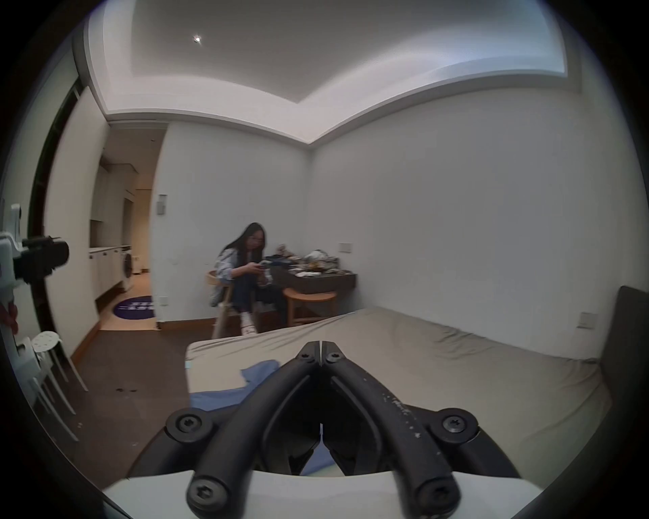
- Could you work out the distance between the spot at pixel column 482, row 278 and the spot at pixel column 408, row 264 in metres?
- 0.59 meters
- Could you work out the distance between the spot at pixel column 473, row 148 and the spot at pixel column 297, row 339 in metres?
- 1.72 meters
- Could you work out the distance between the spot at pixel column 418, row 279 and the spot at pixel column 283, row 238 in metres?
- 1.67 meters
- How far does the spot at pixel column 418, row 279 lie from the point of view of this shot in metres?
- 1.36 meters
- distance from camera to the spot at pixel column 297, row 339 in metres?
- 1.00 meters
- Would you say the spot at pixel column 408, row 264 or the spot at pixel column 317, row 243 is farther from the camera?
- the spot at pixel column 317, row 243
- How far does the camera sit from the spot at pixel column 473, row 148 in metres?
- 0.93 meters
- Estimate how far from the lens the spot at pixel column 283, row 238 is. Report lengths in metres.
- 2.39 meters
